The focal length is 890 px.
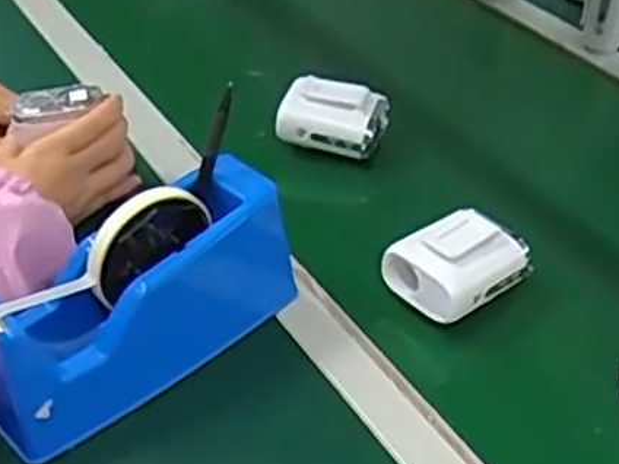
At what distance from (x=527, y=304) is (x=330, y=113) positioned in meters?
0.226

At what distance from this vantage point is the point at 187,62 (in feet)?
5.350

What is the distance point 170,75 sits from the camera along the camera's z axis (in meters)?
1.638

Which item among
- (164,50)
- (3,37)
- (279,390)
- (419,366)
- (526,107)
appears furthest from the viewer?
(164,50)

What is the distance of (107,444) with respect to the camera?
529 millimetres

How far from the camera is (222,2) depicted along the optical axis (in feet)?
5.146

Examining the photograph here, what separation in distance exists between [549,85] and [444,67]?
0.620ft

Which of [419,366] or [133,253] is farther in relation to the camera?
[419,366]

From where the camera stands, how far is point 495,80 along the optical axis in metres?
1.115

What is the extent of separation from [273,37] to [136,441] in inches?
47.49

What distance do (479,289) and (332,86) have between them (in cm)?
24.8

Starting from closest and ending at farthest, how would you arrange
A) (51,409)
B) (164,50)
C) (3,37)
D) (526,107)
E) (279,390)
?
1. (51,409)
2. (279,390)
3. (3,37)
4. (526,107)
5. (164,50)

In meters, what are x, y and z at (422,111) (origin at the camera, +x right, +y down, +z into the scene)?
(0.160, -0.170, 1.257)

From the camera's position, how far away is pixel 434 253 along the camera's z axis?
1.929 ft

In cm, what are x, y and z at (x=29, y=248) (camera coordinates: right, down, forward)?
(-17.6, 1.1, 56.6)

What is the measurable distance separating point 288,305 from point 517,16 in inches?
21.86

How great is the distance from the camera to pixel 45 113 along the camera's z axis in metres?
0.657

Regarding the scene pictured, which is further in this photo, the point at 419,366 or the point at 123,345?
the point at 419,366

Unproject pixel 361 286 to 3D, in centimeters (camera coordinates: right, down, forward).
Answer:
(4.4, 4.6, 74.8)

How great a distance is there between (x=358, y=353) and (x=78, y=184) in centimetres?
24.8

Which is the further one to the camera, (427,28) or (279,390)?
(427,28)

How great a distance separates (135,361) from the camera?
529mm

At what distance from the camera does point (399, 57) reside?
1.255 metres
